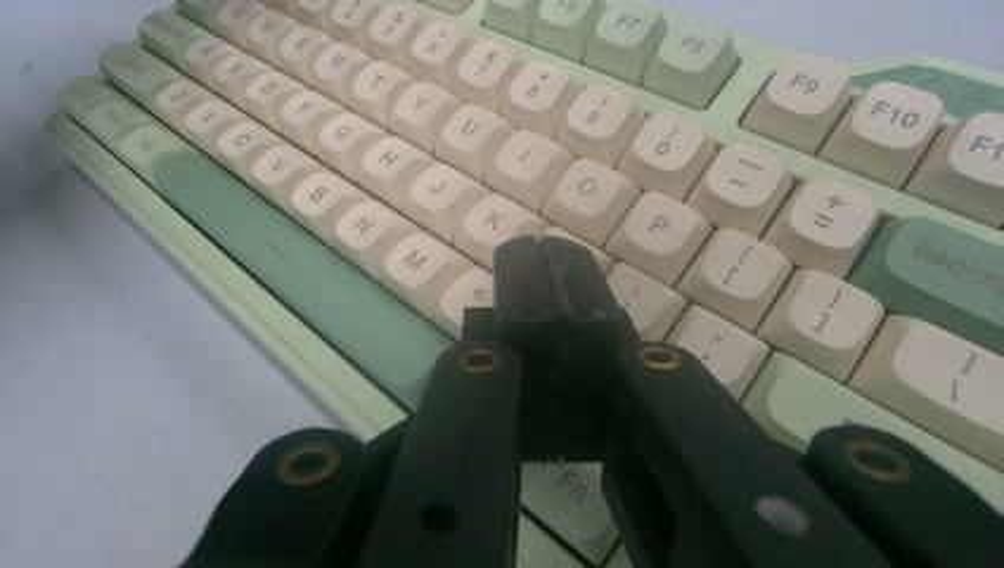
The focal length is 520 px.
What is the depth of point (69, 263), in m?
0.182
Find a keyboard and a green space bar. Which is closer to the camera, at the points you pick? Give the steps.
Keyboard: at (330, 140), depth ≈ 14.6 cm
Green space bar: at (356, 315), depth ≈ 12.2 cm
Compare the depths: 12.2 < 14.6
Answer: green space bar
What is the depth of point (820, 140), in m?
0.115
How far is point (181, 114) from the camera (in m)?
0.164
